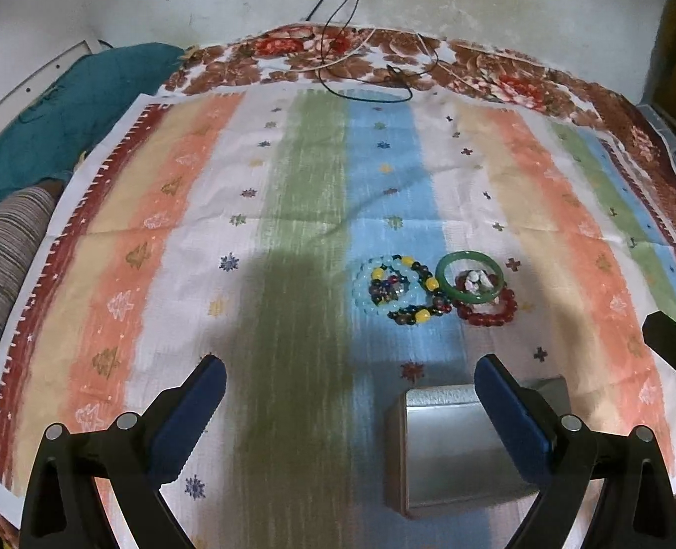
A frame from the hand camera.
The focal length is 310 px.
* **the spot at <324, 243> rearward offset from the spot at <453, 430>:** 116 mm
